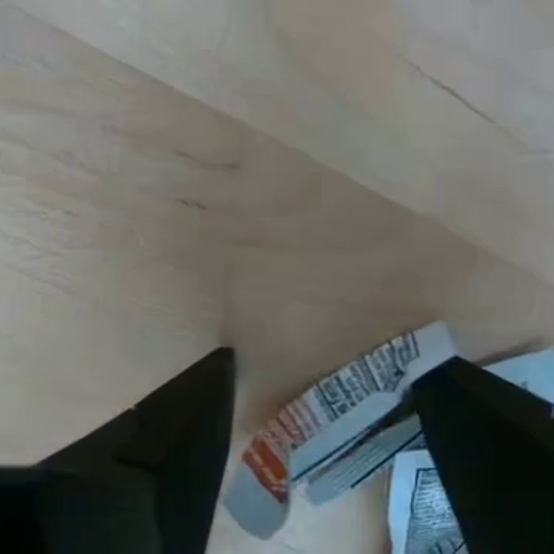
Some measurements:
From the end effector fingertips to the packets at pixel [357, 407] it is 1.4 cm.
